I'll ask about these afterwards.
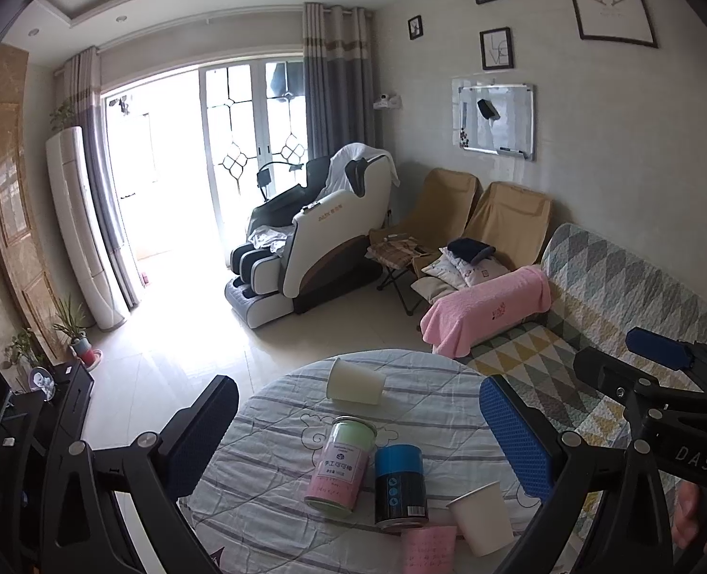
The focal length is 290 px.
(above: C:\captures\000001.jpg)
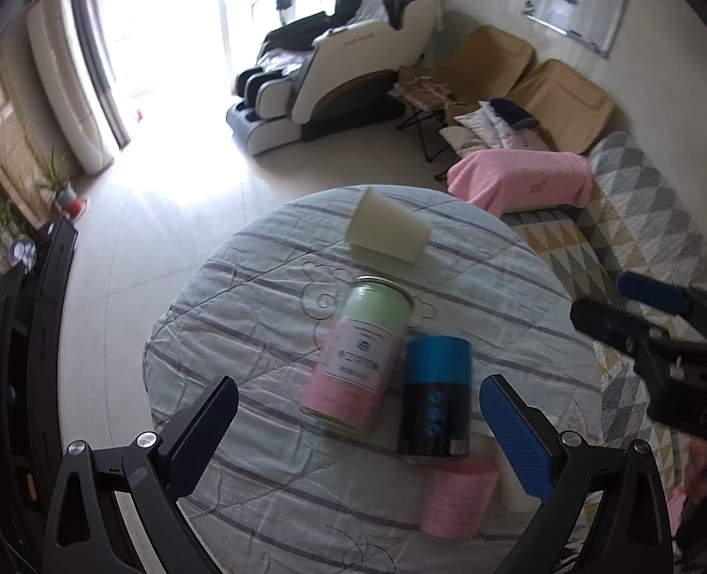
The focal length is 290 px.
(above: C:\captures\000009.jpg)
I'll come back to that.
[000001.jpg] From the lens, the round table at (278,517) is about 0.3 m away.
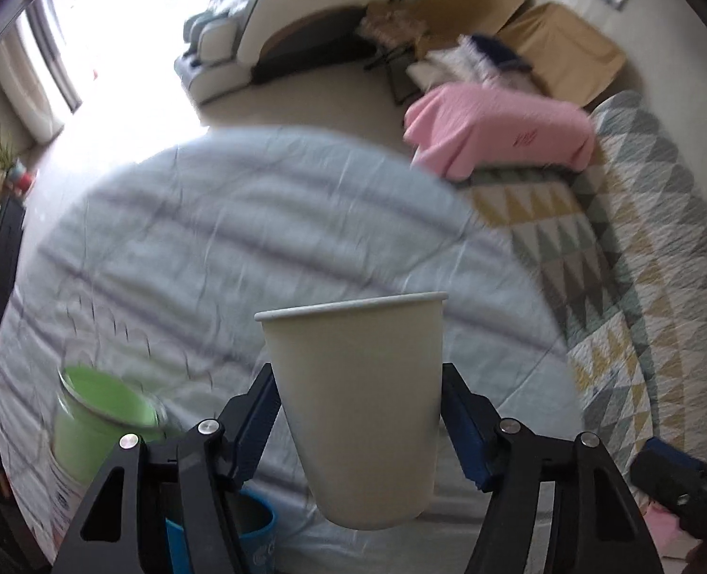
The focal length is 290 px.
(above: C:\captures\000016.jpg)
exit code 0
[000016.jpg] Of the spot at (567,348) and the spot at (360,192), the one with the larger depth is the spot at (567,348).
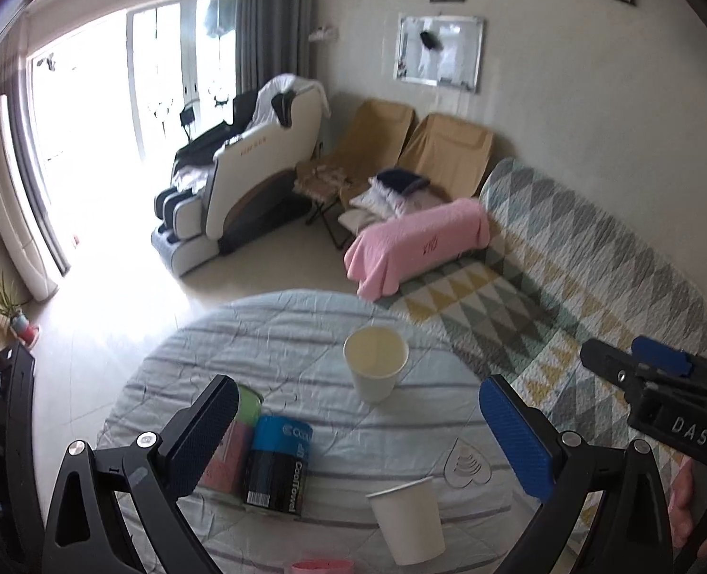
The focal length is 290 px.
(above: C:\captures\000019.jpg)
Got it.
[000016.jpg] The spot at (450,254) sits 0.2 m from the camera.
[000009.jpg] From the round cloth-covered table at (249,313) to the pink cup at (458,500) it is 0.3 m.
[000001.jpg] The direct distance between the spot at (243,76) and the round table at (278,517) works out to 3.1 m.
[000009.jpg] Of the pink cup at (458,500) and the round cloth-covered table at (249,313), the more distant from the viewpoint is the round cloth-covered table.
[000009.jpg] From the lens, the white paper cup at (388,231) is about 0.3 m away.
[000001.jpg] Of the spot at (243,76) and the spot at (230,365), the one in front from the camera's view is the spot at (230,365).
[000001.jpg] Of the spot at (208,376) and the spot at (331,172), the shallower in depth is the spot at (208,376).
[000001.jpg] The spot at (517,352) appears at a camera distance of 1.0 m.
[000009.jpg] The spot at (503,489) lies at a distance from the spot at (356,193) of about 0.4 m.
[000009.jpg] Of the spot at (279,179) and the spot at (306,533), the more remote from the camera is the spot at (279,179).
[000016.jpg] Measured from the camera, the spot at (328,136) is 0.2 m away.
